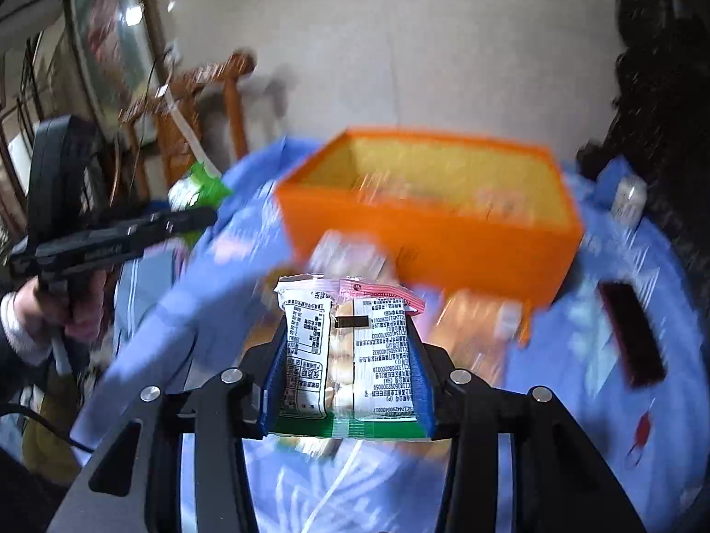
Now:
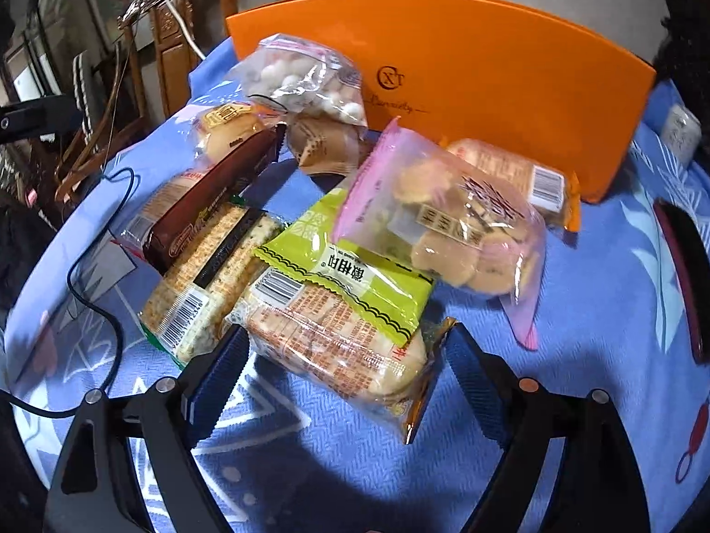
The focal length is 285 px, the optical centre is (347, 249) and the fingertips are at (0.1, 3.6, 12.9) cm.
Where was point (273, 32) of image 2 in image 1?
[325, 225]
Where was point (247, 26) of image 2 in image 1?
[297, 208]
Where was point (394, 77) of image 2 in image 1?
[413, 251]
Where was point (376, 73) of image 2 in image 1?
[401, 249]
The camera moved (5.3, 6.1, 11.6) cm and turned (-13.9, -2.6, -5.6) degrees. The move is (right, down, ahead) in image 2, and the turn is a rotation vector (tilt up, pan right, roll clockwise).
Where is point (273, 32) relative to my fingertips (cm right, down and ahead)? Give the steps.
Same point in image 1: (325, 225)
Lens distortion: too large to triangulate
Depth ≈ 17.7 cm
Right of the camera ≈ -6.1 cm
Down from the camera ≈ -17.9 cm
From the fingertips = (right, down, depth) − fingertips = (-6.1, -17.9, 17.7) − (0.1, 3.6, 12.9) = (-6.2, -21.5, 4.8) cm
Between the fingers? no
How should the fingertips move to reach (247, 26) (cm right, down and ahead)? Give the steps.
Same point in image 1: (297, 208)
Lens distortion: too large to triangulate
Depth ≈ 18.1 cm
Right of the camera ≈ -8.8 cm
Down from the camera ≈ -19.7 cm
From the fingertips = (right, down, depth) − fingertips = (-8.8, -19.7, 18.1) − (0.1, 3.6, 12.9) = (-8.9, -23.3, 5.2) cm
Between the fingers? no
